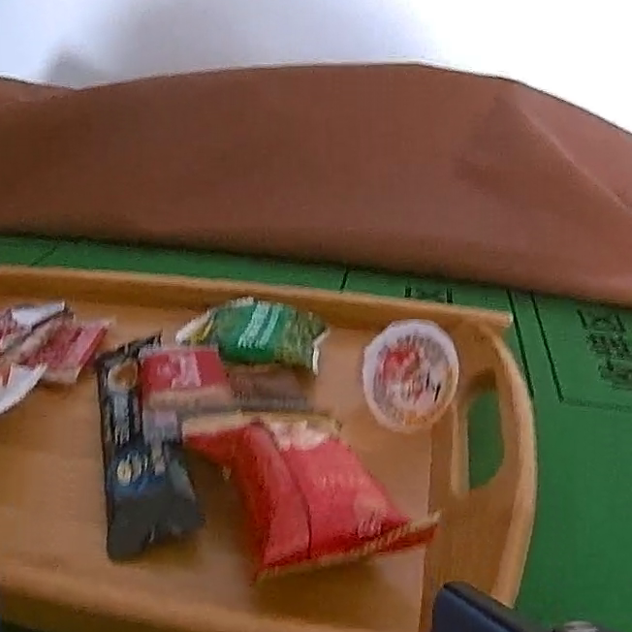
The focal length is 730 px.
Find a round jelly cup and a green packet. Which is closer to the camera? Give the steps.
Round jelly cup: pixel (410, 374), depth ≈ 31.3 cm
Green packet: pixel (263, 335), depth ≈ 35.8 cm
Compare the depths: 31.3 < 35.8
Answer: round jelly cup
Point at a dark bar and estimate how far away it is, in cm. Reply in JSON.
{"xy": [142, 461], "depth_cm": 27.9}
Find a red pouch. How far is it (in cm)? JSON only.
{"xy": [311, 490], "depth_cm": 23.0}
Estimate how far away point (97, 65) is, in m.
1.022
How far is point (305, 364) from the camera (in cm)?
34.7
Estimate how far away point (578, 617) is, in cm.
23.5
